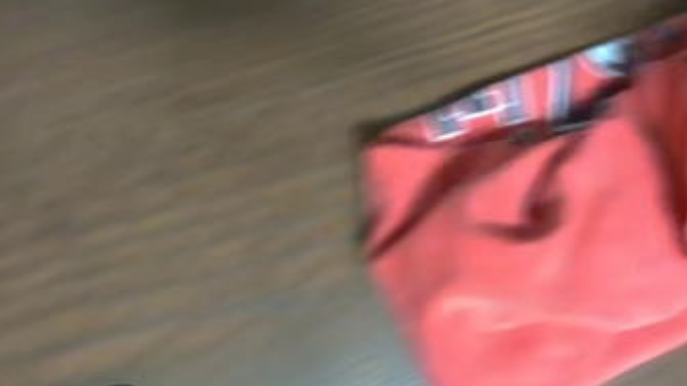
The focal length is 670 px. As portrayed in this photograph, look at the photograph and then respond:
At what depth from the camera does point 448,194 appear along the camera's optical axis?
309mm

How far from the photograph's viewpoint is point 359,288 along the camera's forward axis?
0.317 metres

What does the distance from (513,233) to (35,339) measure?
21.4 centimetres

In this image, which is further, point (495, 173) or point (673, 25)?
point (673, 25)

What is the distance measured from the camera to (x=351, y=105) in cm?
32.6

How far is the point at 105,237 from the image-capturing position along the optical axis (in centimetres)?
31.7

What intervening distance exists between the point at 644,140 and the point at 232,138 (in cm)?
19.7

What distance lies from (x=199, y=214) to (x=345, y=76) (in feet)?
0.308

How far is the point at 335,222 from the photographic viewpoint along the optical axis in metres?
0.320

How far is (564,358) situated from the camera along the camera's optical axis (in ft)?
0.984

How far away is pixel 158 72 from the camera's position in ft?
1.067

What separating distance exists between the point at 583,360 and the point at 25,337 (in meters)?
0.249

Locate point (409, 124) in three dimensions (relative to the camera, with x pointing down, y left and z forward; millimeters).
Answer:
(-33, -33, 324)

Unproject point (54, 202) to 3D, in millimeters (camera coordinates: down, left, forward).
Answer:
(4, 126, 318)

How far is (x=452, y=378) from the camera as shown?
30.3 centimetres

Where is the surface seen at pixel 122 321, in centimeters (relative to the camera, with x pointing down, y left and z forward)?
(5.7, 9.6, 31.3)

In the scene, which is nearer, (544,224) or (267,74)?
(544,224)

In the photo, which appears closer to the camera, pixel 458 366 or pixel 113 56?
pixel 458 366

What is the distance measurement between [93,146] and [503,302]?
7.82 inches

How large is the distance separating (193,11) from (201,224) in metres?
0.101

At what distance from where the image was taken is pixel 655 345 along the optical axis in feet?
1.018
